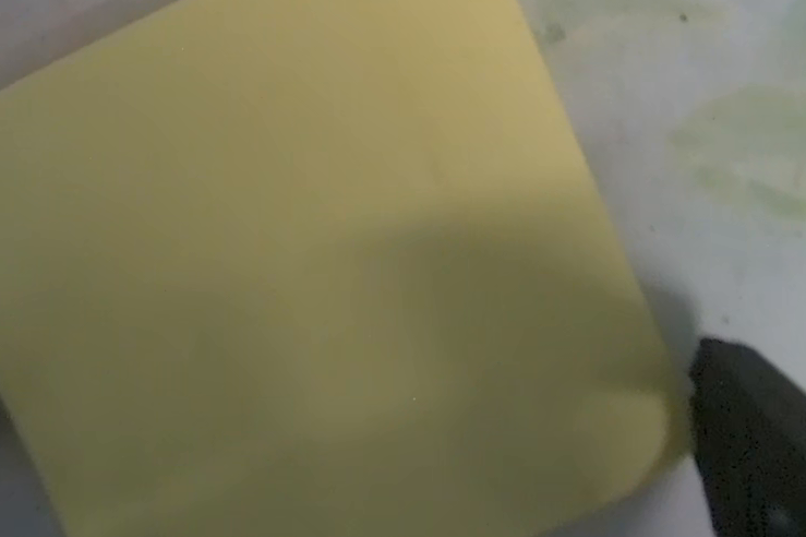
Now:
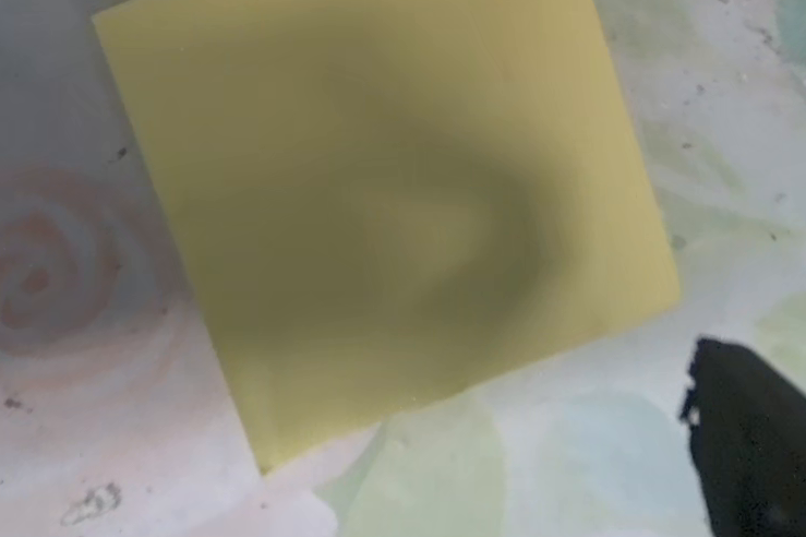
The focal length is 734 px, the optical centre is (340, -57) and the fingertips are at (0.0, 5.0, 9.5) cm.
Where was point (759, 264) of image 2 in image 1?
[667, 57]
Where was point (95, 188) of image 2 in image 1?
out of view
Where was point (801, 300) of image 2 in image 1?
[729, 102]
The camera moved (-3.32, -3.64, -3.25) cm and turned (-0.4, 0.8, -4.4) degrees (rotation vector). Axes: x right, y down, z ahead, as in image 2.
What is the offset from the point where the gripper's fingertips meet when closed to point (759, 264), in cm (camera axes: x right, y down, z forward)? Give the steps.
In image 1: (667, 57)
Lens distortion: small, but non-square pixels can throw off triangulation
Depth ~ 12.8 cm
Right of the camera ~ 7.3 cm
Down from the camera ~ 5.2 cm
Offset = (right, down, depth) - fingertips = (7.3, 5.2, 12.8) - (0.0, 5.0, 9.5) = (7.3, 0.2, 3.3) cm
Between the fingers? no
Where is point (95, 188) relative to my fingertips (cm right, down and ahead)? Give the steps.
In image 1: out of view, so can't triangulate
Depth ~ 12.3 cm
Right of the camera ~ -4.1 cm
Down from the camera ~ 3.8 cm
Offset = (right, down, depth) - fingertips = (-4.1, 3.8, 12.3) - (0.0, 5.0, 9.5) = (-4.1, -1.2, 2.8) cm
Between the fingers? no
